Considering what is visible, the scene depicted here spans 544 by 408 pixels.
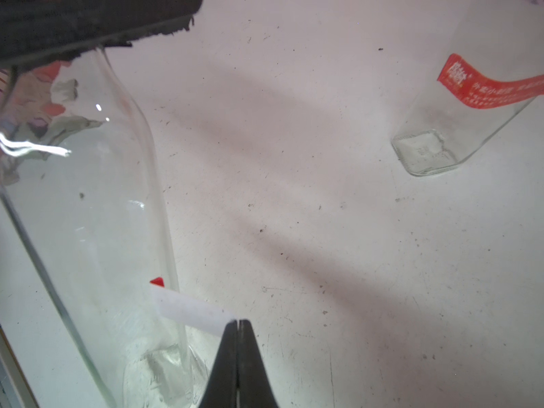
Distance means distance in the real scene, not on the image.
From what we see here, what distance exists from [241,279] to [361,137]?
20.9 cm

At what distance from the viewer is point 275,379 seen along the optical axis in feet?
0.627

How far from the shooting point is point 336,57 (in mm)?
356

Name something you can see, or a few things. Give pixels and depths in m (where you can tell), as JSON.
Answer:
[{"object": "red label", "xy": [476, 106], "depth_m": 0.185}, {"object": "clear glass bottle", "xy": [84, 211]}]

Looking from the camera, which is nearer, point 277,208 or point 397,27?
point 277,208

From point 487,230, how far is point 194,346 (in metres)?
0.285

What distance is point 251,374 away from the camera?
0.217ft

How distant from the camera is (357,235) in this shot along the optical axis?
24.0 cm

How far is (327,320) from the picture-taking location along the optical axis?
0.209 m

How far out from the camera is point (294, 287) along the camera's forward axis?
8.68 inches

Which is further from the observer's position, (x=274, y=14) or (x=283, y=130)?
(x=274, y=14)

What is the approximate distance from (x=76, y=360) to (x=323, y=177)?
0.307 meters

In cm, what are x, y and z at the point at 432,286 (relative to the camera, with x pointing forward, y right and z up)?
(21.9, 13.6, -6.6)

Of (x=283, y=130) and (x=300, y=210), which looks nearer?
(x=300, y=210)

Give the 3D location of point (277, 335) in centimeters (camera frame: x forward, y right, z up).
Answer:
(20.4, 0.4, -10.8)

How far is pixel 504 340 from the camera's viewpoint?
0.203 meters

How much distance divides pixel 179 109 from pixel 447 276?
36.5 cm

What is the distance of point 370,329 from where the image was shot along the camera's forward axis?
206 millimetres
